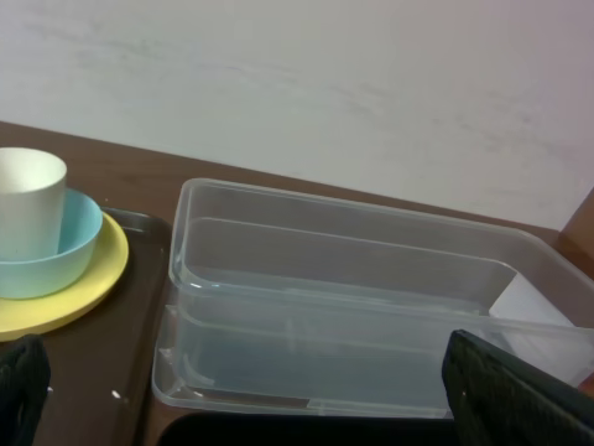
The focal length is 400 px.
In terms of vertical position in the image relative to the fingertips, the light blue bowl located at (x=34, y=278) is further up.
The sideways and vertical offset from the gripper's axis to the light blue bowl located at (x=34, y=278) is 14.9cm left and 8.7cm down.
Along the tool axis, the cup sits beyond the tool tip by 22.7cm.
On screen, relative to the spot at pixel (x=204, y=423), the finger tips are higher.
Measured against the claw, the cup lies left.
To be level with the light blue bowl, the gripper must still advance 17.5cm.
